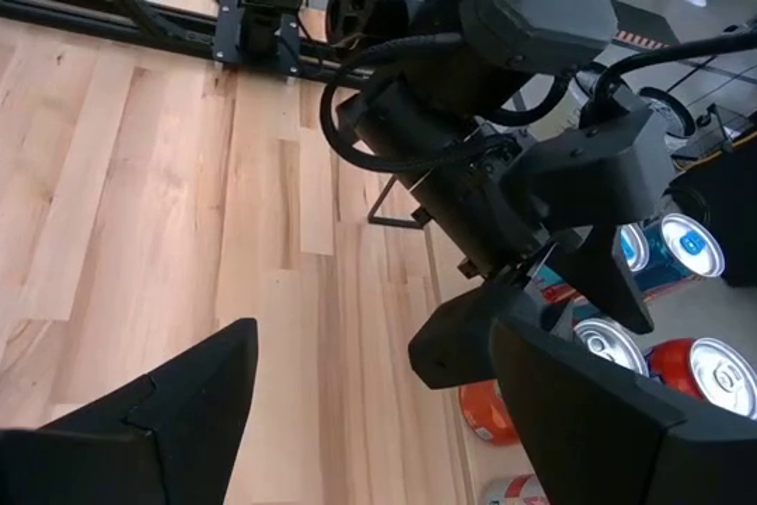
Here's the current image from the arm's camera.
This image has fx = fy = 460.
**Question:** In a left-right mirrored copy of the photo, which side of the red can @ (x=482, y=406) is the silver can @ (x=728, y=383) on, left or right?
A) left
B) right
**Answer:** A

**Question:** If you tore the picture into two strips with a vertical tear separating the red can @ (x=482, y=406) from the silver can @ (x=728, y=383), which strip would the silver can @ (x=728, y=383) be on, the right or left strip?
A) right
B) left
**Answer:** A

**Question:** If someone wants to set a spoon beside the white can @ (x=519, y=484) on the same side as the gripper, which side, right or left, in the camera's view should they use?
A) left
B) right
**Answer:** A

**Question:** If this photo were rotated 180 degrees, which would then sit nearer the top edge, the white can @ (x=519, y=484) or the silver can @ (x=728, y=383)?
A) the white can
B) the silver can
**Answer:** A

